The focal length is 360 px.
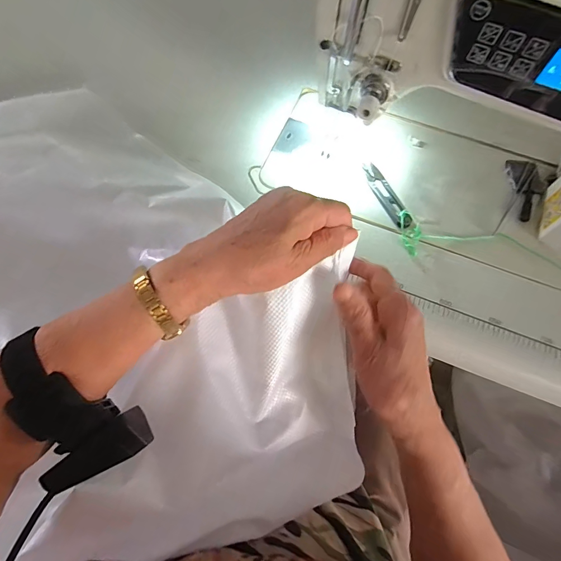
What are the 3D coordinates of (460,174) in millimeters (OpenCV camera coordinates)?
(213, -126, 430)

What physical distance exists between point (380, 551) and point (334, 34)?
0.499 metres

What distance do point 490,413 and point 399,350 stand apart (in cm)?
64.0

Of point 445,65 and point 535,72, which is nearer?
point 535,72

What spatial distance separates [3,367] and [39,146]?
253mm

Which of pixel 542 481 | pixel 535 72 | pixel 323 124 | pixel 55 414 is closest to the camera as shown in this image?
pixel 55 414

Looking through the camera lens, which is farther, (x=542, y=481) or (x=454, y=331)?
(x=542, y=481)

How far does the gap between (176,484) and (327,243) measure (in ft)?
0.687

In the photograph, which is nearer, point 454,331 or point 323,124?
point 454,331

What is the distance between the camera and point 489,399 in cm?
75.6

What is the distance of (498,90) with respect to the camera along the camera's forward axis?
27.3cm

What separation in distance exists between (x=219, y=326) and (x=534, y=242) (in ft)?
1.130

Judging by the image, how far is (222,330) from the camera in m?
0.310

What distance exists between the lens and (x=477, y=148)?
44.7 centimetres

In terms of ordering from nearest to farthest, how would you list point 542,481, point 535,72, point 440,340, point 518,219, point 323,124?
point 535,72
point 440,340
point 518,219
point 323,124
point 542,481

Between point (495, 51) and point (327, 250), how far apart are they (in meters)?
0.182

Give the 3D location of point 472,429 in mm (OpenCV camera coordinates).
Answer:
(406, 314, 767)

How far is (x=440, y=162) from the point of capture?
0.436m

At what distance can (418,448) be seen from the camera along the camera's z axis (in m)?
0.260

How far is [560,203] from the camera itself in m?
0.377

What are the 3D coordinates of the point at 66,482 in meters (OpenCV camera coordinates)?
(-0.144, 0.136, 0.245)

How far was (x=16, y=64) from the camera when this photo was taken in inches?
23.28

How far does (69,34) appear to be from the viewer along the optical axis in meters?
0.647
